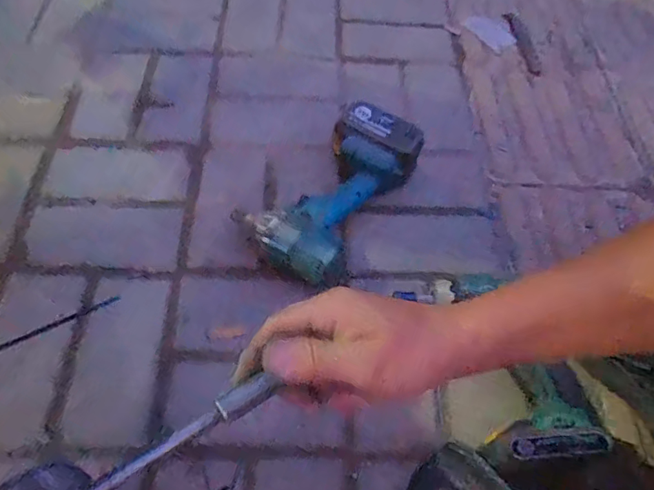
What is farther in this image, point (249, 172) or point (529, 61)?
point (529, 61)

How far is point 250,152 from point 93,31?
373mm

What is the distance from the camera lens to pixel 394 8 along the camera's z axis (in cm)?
87.8

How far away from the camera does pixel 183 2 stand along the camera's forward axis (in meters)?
0.813

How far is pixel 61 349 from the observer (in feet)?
1.694

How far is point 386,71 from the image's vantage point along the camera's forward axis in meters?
0.767

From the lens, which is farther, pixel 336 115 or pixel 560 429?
pixel 336 115

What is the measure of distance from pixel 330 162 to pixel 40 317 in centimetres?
39.7

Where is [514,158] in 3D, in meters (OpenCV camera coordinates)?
(0.271, -0.125, 0.696)

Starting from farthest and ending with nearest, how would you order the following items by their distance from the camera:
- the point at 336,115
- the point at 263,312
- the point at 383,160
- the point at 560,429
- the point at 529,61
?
1. the point at 529,61
2. the point at 336,115
3. the point at 383,160
4. the point at 263,312
5. the point at 560,429

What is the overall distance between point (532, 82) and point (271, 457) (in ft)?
2.215

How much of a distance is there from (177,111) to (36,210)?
0.231m

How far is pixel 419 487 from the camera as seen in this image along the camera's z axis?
466mm

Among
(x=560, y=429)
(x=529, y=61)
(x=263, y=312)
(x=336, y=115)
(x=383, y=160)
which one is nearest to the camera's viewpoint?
(x=560, y=429)

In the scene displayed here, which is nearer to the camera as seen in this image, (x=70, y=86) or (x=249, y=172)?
(x=249, y=172)

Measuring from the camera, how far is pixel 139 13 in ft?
2.699

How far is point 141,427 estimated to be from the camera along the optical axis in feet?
1.606

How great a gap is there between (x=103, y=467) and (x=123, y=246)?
24.8 centimetres

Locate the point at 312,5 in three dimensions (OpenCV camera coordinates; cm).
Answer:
(-2.5, -40.5, 81.4)

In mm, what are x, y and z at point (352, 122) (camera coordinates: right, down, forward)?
(32, -157, 615)

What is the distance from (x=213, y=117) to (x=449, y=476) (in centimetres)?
53.9

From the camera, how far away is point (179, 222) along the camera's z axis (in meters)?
0.604

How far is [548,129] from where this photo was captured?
2.371ft
